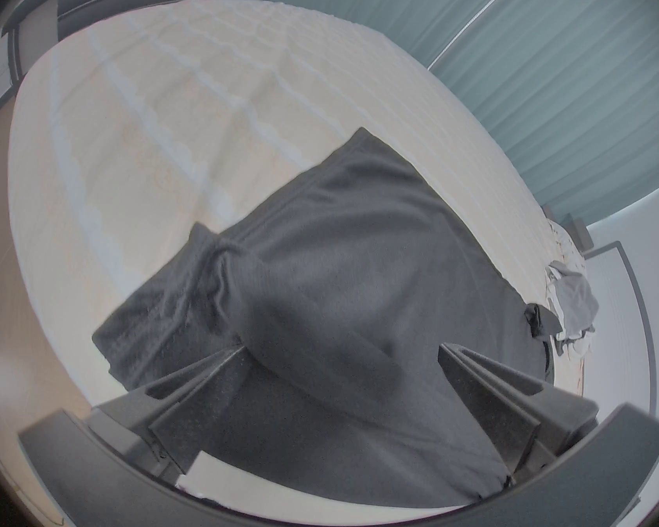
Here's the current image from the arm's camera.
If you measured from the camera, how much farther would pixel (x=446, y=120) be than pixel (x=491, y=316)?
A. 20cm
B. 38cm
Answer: A. 20cm
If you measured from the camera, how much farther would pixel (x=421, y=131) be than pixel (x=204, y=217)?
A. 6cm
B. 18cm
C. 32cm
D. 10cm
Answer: B. 18cm
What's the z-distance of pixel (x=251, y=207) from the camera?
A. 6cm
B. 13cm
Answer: B. 13cm
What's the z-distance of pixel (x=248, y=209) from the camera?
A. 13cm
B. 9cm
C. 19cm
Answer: A. 13cm
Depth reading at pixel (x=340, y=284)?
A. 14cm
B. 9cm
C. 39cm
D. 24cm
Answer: A. 14cm
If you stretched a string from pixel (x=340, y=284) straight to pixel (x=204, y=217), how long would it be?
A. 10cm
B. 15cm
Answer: A. 10cm
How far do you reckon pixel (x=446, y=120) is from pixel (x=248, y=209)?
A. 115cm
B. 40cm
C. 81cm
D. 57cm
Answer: D. 57cm
